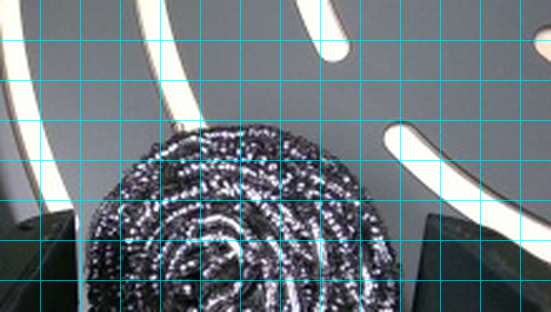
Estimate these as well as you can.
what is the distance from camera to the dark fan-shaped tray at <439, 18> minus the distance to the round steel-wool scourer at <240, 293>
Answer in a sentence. The additional distance from the camera to the dark fan-shaped tray at <439, 18>, beyond the round steel-wool scourer at <240, 293>, is 6.7 cm.
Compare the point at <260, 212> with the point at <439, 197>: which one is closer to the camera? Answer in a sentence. Comparing how far the point at <260, 212> and the point at <439, 197> are from the camera, the nearer is the point at <260, 212>.
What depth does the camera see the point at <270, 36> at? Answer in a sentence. The z-distance from the camera to the point at <270, 36> is 14.4 cm.
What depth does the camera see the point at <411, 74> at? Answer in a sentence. The range from the camera to the point at <411, 74> is 14.1 cm.
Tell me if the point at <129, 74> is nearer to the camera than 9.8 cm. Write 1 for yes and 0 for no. 0
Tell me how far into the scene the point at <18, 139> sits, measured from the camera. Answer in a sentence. Along the camera's viewing axis, the point at <18, 139> is 14.0 cm out.
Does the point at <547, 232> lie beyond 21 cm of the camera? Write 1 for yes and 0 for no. 0
